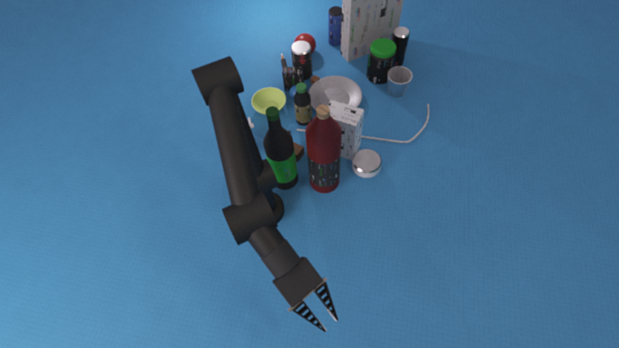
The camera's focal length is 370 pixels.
Operator: Depth to the can located at (302, 57), please.
Robot: The estimated depth of the can located at (302, 57) from the camera is 1.21 m.
Operator: In this photo, does the box located at (292, 76) lie less than 0.8 m from the point the shot was taken from? (Y/N)
Robot: N
Operator: For this image, determine the depth of the spot at pixel (180, 33).
Robot: Along the camera's viewing axis, the spot at pixel (180, 33) is 1.47 m out.
Operator: Which of the spot at pixel (269, 61) and the spot at pixel (403, 309) is at the front, depth-wise?
Robot: Of the spot at pixel (269, 61) and the spot at pixel (403, 309), the lower depth value goes to the spot at pixel (403, 309).
Operator: Depth to the spot at pixel (230, 93), please.
Robot: The distance from the camera to the spot at pixel (230, 93) comes out to 0.72 m.
Operator: how far away is the bottle located at (323, 150) from the camera in this shot
Robot: The bottle located at (323, 150) appears at a camera distance of 0.89 m.
Operator: How much distance separates the camera from the spot at pixel (440, 12)?
Robot: The spot at pixel (440, 12) has a depth from the camera of 1.46 m.
